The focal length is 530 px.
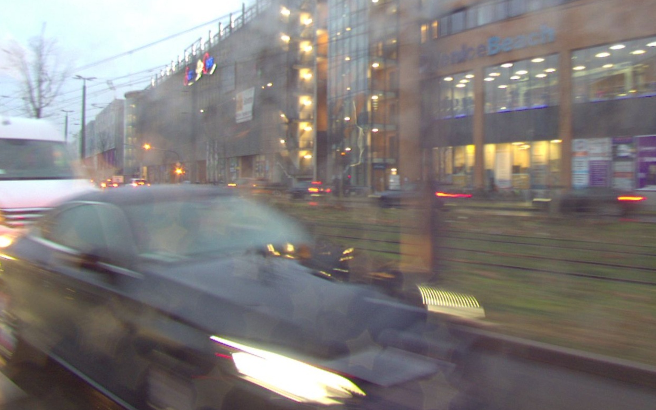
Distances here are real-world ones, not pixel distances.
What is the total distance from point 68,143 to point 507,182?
3552cm

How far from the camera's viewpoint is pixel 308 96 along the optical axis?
199ft

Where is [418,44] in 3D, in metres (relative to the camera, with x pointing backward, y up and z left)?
(-5.77, 1.75, -1.02)

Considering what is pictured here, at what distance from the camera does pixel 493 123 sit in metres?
40.7

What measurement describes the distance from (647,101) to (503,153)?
11.0 m

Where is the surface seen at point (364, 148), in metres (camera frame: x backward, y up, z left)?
(-49.54, 5.19, -3.55)

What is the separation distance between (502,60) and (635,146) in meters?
11.8

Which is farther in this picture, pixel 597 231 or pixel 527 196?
pixel 527 196

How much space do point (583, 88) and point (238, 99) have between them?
60.1m

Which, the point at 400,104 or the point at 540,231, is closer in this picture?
the point at 540,231

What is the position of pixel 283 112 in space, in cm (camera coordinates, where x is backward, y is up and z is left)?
(-6189, 1053, 506)

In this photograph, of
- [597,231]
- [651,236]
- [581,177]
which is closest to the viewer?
[651,236]

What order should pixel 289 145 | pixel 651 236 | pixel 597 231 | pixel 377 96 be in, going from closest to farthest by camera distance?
pixel 651 236 < pixel 597 231 < pixel 377 96 < pixel 289 145

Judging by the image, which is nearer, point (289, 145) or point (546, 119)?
point (546, 119)

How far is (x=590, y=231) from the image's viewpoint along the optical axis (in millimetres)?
15325

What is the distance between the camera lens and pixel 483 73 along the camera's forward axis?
41406mm

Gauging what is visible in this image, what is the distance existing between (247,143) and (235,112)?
17.6ft

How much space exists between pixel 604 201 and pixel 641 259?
49.3 ft

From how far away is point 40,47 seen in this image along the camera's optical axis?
16958 mm

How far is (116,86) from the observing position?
32.9 m

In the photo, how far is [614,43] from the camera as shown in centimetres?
3308

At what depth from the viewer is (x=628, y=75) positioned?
1364 inches

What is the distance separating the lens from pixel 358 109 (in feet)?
165
